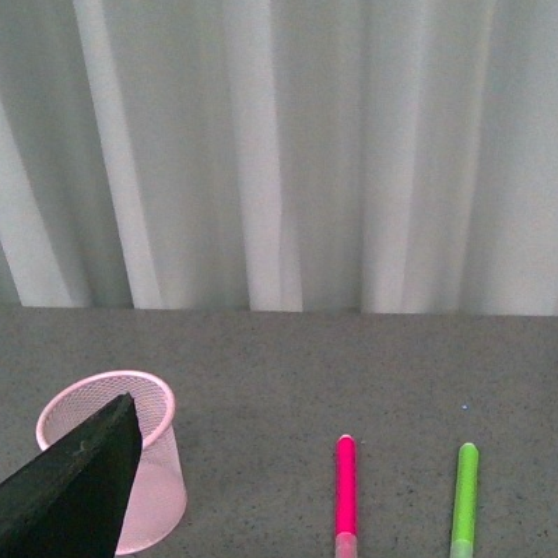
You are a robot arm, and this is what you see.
Work out where to send the fingers, relative to themselves, to reach the green marker. I need it in cm. Round it. Use a full sentence.
=> The move that takes the tool tip to the green marker, in its own frame, is 11 centimeters right, 27 centimeters down and 23 centimeters forward.
Where do I need to move, side to side and up and down, to be pointing at the pink cup? I need it in cm. Round it. Use a full sentence.
=> Aiming the tool tip at the pink cup without moving forward requires 12 centimeters left and 25 centimeters down.
how far in front of the tool tip is the pink pen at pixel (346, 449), along the approach
I need it in cm. Round it. Use a full sentence.
=> The fingertips would come level with the pink pen after a forward move of 26 centimeters.
Along the gripper frame's vertical axis, how far is the pink pen from where the gripper points? I need it in cm. Round it. Use a full sentence.
=> On the wrist cam picture, the pink pen is away from where the fingers aim, vertically, by 27 centimeters down.
